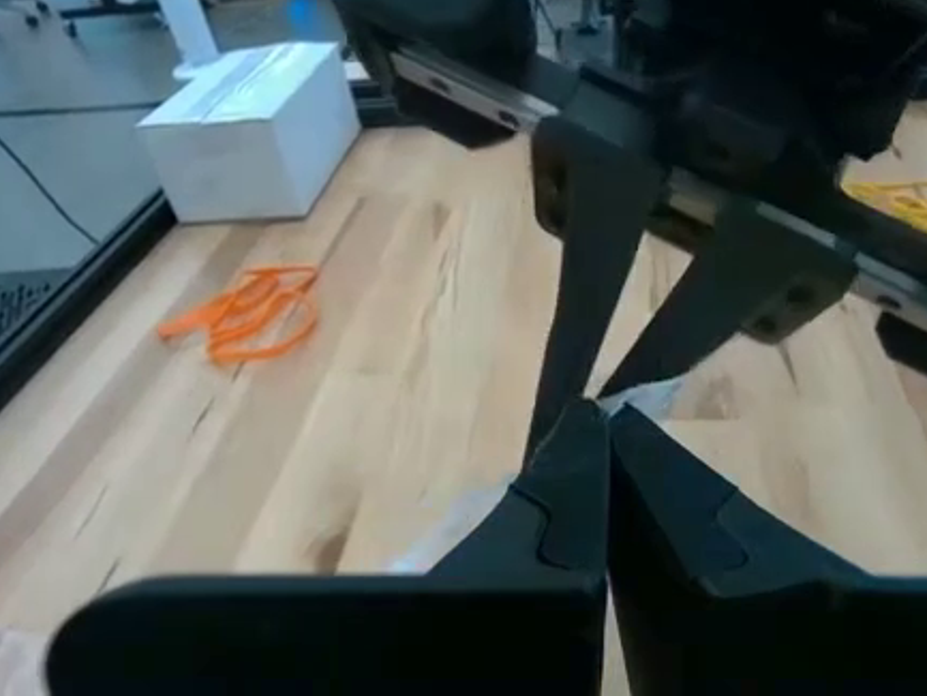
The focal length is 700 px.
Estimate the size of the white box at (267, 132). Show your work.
Real size ≈ 16.9 cm
Edges: (147, 151), (357, 119)
Size in pixels = sqrt((357 - 147)^2 + (151 - 119)^2) = 212 px
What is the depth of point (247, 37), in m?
3.178
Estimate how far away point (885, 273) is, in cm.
15.2
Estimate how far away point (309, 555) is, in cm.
29.2
